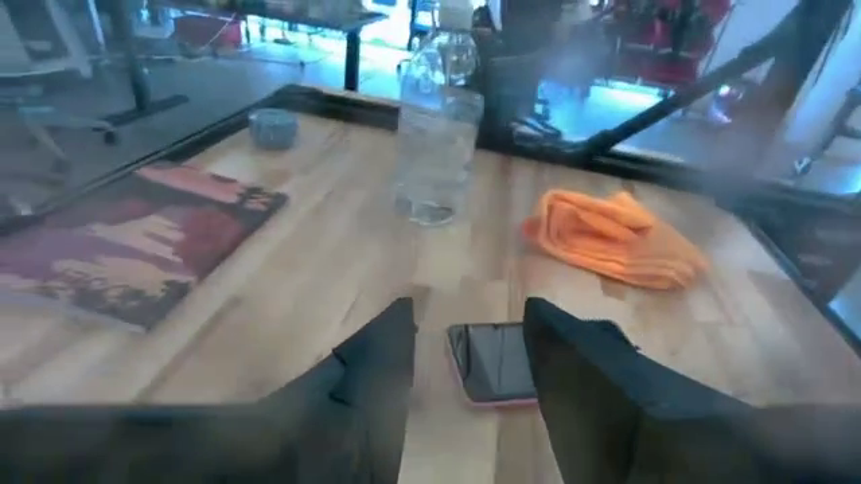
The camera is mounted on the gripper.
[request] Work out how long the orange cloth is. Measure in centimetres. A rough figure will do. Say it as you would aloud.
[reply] Nineteen centimetres
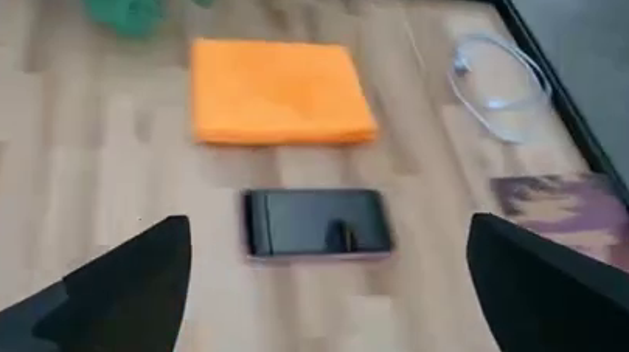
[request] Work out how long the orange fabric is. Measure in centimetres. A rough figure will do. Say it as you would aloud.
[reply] Twenty centimetres
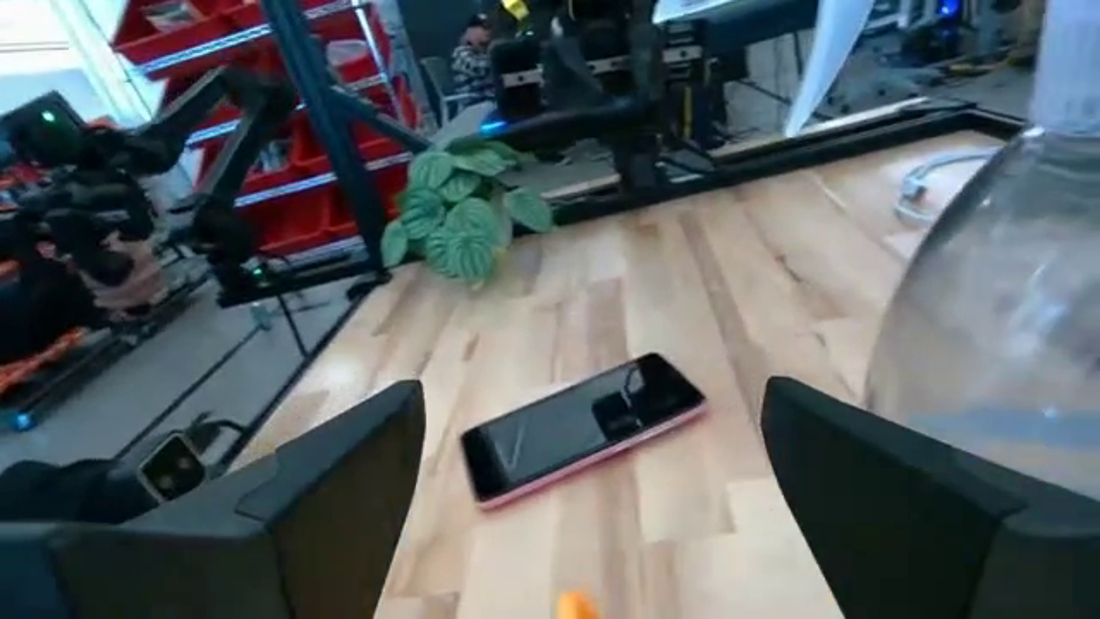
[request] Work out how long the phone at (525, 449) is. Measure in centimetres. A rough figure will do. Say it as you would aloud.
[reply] Fifteen centimetres
